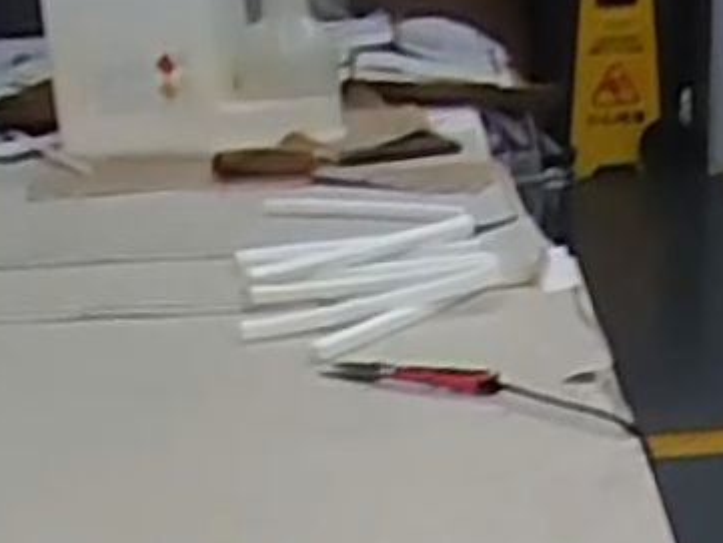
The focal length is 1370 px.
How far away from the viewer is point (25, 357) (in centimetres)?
92.6

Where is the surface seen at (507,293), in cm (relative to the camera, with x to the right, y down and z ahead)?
(8.9, 1.4, 82.8)

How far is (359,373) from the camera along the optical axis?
2.462 ft

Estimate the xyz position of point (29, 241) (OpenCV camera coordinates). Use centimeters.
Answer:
(-29.1, -2.4, 124.3)

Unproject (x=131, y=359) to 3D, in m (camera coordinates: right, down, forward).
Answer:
(-0.150, 0.059, 0.914)

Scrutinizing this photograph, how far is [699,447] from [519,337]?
1540 mm

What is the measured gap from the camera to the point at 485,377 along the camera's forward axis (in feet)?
2.287

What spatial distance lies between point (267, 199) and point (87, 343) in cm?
27.5

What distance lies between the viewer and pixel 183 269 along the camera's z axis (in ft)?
3.232

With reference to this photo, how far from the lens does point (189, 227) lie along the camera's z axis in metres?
1.167

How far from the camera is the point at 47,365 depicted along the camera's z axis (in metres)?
0.929

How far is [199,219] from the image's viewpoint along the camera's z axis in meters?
1.166

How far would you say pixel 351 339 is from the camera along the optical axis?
0.778 meters

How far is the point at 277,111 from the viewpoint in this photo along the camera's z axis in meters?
1.306
